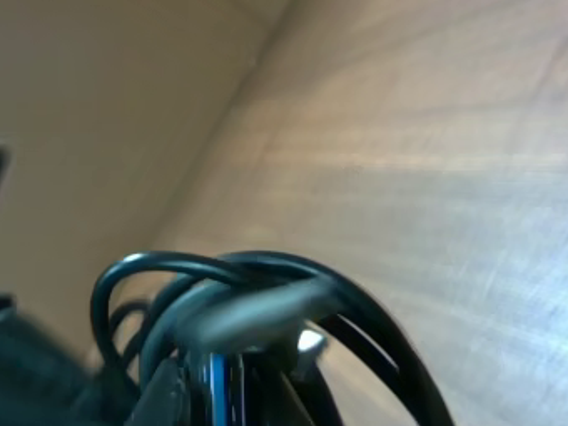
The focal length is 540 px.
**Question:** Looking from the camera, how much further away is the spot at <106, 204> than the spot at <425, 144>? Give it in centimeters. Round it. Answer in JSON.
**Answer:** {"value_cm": 43}

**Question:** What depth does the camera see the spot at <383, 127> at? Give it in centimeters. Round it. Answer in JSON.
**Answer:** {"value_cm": 47}

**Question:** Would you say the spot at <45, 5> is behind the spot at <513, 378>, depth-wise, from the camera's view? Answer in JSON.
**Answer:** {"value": true}

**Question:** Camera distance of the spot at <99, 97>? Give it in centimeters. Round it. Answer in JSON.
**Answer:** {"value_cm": 81}

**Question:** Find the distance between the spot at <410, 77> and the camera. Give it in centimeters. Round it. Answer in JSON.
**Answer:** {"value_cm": 47}

